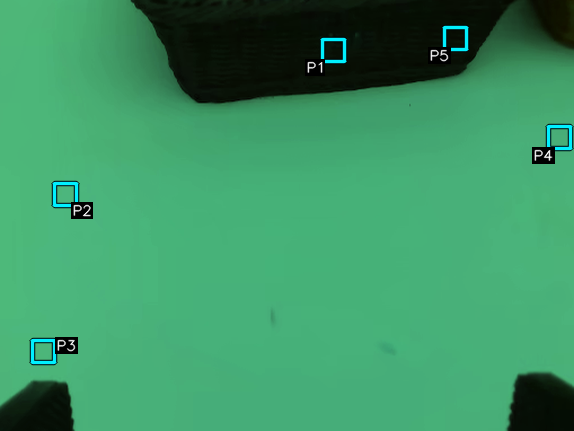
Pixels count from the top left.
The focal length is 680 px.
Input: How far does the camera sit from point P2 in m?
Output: about 0.448 m
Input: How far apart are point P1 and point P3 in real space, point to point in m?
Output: about 0.272 m
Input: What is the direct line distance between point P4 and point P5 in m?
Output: about 0.107 m
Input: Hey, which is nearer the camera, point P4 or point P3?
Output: point P3
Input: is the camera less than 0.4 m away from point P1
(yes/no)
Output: no
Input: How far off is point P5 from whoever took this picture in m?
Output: about 0.494 m
